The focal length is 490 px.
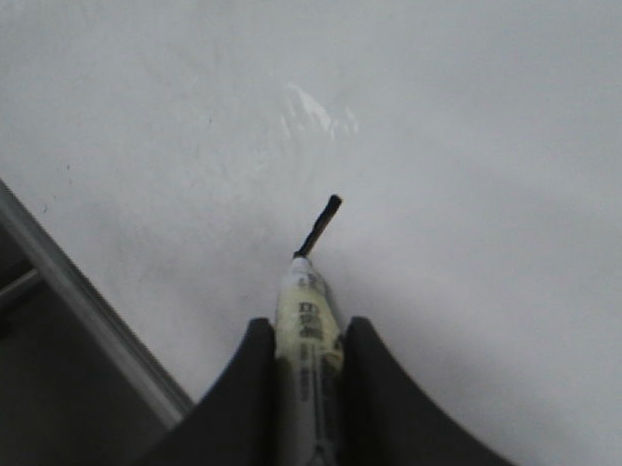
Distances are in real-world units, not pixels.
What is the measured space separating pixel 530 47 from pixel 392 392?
4.57 inches

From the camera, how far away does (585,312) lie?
0.471 ft

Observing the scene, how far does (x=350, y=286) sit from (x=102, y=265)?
0.139 meters

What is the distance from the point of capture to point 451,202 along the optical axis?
0.161 m

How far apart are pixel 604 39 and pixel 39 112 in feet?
0.880

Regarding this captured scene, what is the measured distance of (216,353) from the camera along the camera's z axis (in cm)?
21.8

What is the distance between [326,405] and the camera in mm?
88

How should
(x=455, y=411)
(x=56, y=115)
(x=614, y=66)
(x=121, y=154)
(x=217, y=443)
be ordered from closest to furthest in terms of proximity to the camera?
1. (x=217, y=443)
2. (x=614, y=66)
3. (x=455, y=411)
4. (x=121, y=154)
5. (x=56, y=115)

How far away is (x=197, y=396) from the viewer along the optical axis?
22.5 cm

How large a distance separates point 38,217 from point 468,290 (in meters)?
0.236

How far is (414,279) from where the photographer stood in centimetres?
16.9

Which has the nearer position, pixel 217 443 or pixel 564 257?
pixel 217 443

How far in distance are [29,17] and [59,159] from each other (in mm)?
83

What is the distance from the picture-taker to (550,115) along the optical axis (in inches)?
5.70

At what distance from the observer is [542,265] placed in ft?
0.487

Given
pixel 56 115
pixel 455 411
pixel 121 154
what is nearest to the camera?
pixel 455 411

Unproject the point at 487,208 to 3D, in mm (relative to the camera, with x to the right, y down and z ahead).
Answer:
(56, -8, 155)

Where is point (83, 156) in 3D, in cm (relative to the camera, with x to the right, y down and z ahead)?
(-11.7, -4.0, 25.5)

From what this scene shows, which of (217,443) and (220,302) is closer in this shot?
(217,443)

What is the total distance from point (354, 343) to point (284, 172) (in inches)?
4.16

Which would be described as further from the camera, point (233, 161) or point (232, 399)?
point (233, 161)

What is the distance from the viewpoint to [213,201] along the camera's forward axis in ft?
0.697

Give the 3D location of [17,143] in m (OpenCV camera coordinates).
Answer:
(-0.168, -0.052, 0.284)
